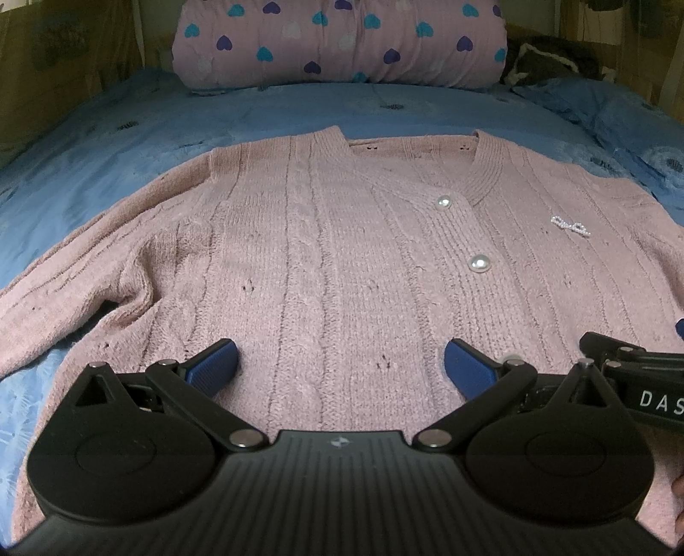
Comparing how far the spot at (x=123, y=345) and the spot at (x=222, y=123) are from the camera, the nearer is the spot at (x=123, y=345).
Between the spot at (x=324, y=41) and the spot at (x=587, y=375), the more distant from the lens is the spot at (x=324, y=41).
The camera is separated from the spot at (x=451, y=273) by 168 millimeters.
The distance between the lens and the spot at (x=390, y=44) is 587 millimeters.
Measured in 3D, the distance from the spot at (x=222, y=123) to the spot at (x=153, y=185) is 280 millimeters.
The direct distance between the spot at (x=390, y=44) and the spot at (x=123, y=345) works out to 741 millimeters.
Along the camera's viewing axis, the spot at (x=153, y=185) is 233 millimeters out.
